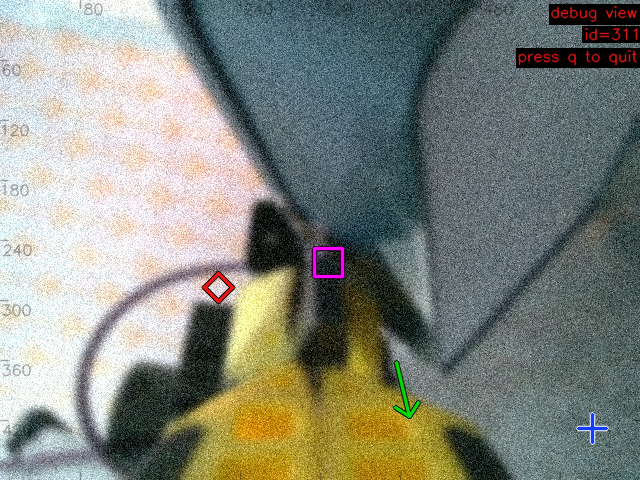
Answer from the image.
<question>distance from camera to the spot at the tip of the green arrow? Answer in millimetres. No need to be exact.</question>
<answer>68mm.</answer>
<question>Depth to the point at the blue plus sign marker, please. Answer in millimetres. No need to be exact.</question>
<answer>177mm.</answer>
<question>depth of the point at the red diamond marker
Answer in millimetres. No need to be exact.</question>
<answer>789mm.</answer>
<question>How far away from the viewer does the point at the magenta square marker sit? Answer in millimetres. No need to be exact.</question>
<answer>109mm.</answer>
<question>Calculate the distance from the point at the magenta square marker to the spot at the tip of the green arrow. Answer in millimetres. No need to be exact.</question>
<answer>50mm.</answer>
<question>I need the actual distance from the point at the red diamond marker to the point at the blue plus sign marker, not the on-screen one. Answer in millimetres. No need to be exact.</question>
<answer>698mm.</answer>
